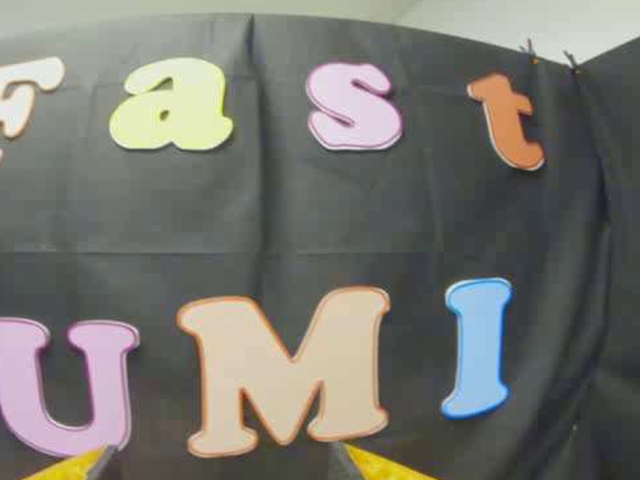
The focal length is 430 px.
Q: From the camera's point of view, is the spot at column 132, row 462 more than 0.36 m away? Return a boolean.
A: true
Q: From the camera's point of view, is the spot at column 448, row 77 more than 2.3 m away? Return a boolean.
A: false
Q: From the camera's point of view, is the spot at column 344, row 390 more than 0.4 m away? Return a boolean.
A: true
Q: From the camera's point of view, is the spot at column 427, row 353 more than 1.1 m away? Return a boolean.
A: false
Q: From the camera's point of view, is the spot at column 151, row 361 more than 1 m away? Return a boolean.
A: false
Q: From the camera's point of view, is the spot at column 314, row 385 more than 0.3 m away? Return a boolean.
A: true
